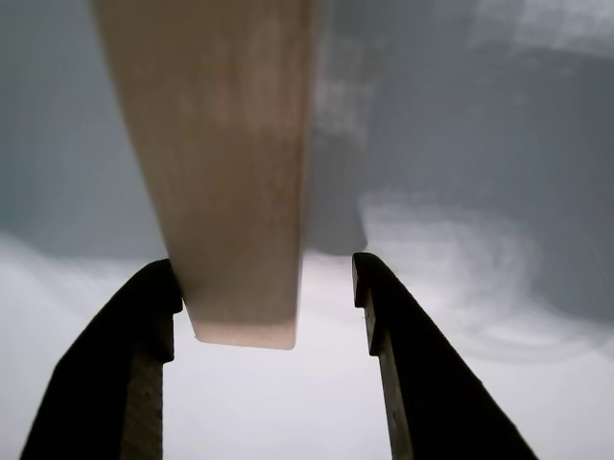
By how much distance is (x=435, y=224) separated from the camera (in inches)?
5.04

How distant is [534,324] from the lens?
144 millimetres

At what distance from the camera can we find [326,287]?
143 millimetres

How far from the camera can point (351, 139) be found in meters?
0.12

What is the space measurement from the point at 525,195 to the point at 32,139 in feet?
0.44

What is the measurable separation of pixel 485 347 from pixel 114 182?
0.384ft

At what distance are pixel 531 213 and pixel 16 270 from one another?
16.9 centimetres

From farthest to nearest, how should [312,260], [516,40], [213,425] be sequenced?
[213,425] → [312,260] → [516,40]

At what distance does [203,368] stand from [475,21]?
0.464 ft

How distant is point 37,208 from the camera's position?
137mm

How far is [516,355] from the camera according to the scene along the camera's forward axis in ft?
0.50

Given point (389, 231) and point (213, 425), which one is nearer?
point (389, 231)

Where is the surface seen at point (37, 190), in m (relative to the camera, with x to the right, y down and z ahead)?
(-0.093, -0.011, 0.133)

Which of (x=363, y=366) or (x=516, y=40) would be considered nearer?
(x=516, y=40)

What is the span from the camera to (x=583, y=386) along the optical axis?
0.524 ft

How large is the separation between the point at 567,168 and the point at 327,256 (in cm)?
6.5

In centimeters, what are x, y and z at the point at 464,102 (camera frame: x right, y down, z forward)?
(2.6, -2.7, 10.9)

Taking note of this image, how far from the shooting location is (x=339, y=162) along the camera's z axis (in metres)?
0.12

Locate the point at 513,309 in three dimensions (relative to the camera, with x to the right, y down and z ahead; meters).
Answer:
(0.048, 0.023, 0.141)

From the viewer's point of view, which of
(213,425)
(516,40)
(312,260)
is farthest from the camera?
(213,425)

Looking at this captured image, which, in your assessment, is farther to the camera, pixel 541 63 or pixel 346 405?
pixel 346 405

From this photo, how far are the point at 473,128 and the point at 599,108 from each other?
3.1cm

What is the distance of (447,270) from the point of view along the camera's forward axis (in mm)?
135
